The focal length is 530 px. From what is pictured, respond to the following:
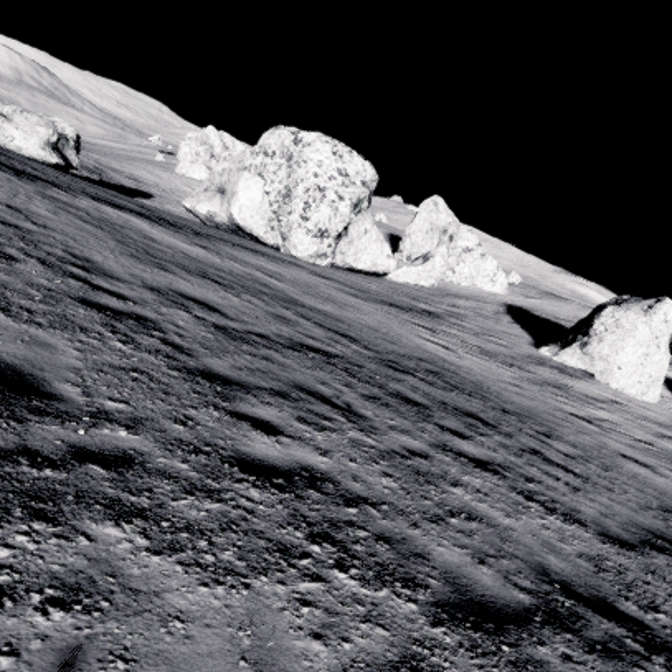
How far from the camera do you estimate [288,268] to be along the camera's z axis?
930 inches

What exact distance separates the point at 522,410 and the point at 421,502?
29.1 feet

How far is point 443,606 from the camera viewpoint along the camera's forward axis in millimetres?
3760

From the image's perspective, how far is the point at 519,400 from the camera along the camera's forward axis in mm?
14530

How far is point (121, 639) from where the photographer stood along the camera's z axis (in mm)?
2511

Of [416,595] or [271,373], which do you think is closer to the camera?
[416,595]

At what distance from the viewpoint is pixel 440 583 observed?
4055mm

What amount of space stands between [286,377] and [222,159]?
33.2m

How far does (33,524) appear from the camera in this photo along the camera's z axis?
3062mm

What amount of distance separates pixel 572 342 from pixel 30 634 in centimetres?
2650

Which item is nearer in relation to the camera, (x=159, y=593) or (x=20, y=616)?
(x=20, y=616)

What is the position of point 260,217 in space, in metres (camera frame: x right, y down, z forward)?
(-4.38, -7.04, 32.70)

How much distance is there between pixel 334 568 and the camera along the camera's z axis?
3.71 m

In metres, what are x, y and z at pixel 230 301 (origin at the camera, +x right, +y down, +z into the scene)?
(-2.22, -0.72, 11.70)

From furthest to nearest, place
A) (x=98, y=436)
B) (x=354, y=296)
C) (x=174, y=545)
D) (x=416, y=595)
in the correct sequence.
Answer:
(x=354, y=296), (x=98, y=436), (x=416, y=595), (x=174, y=545)

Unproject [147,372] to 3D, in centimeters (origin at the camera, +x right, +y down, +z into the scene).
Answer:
(-202, 41, 595)

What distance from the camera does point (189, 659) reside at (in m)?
2.53

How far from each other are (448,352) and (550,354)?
10.6 metres

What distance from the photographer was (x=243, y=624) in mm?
2875

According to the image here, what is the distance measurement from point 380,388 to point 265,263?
1339 cm

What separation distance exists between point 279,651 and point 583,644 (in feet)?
8.92

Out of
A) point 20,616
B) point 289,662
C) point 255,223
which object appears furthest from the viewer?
point 255,223

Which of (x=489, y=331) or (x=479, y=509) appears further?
(x=489, y=331)
